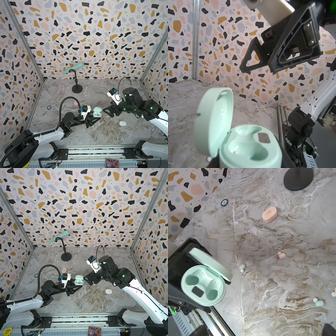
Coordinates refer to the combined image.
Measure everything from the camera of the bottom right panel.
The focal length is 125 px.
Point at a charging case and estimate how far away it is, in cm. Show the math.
Position in the image: (204, 286)
Endpoints: (188, 269), (225, 293)
Span in pixels = √((225 - 188)² + (293 - 269)²) = 44 px
Actual span ≈ 5.9 cm
Depth = focal length × actual span / span in pixels = 125 × 5.9 / 44 = 16.8 cm
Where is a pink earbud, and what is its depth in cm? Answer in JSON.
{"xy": [281, 255], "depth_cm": 40.6}
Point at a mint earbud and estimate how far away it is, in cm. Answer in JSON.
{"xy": [242, 267], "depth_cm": 43.8}
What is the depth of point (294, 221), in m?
0.44
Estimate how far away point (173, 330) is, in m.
0.45
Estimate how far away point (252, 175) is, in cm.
59.6
